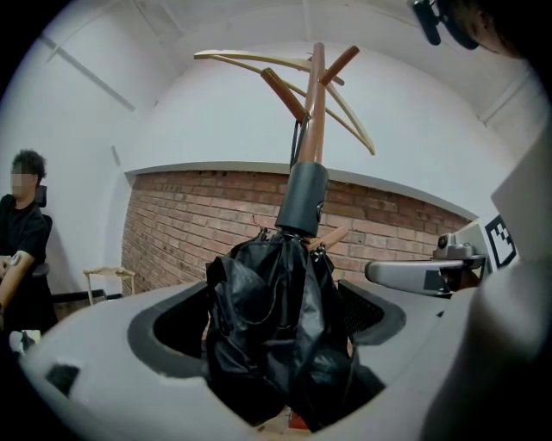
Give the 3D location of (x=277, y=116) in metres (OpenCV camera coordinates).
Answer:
(0.002, -0.488, 0.520)

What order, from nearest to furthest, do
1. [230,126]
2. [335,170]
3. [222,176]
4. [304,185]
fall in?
[304,185]
[335,170]
[230,126]
[222,176]

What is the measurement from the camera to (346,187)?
556 mm

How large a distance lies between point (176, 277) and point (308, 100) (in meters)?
1.010

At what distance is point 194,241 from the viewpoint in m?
0.664

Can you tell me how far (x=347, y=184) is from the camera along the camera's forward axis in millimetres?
556

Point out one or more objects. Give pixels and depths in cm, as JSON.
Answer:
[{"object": "black fabric", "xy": [276, 326], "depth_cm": 7.8}]

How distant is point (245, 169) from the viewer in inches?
23.09

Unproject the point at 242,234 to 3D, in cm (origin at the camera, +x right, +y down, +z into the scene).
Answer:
(-16.4, 7.3, 61.5)

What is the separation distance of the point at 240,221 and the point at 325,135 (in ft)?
1.800

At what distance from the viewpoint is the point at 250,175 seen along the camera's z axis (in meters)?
0.651

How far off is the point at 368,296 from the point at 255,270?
81mm

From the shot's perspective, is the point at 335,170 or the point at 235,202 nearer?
the point at 335,170

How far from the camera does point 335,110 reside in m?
0.478

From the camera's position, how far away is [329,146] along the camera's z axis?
17.99 inches

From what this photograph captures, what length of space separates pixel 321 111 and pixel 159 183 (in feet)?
3.969

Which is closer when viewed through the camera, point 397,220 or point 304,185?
point 304,185

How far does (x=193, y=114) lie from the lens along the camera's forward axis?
658 millimetres
